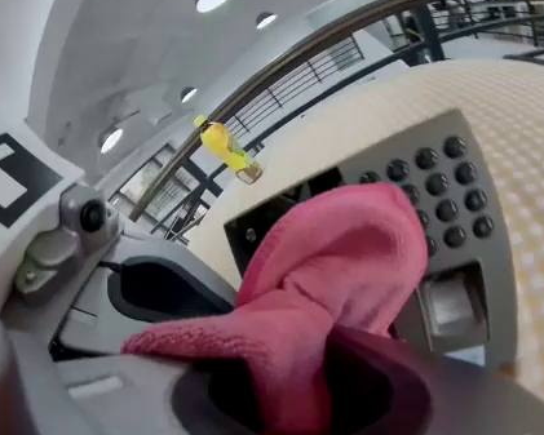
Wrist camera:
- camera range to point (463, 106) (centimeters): 18.6
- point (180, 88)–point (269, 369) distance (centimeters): 697.3
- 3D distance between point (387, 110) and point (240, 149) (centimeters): 37.1
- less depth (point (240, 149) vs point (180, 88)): point (240, 149)
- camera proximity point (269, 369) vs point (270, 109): point (269, 369)
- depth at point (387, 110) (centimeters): 31.7
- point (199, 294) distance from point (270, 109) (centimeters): 783.1
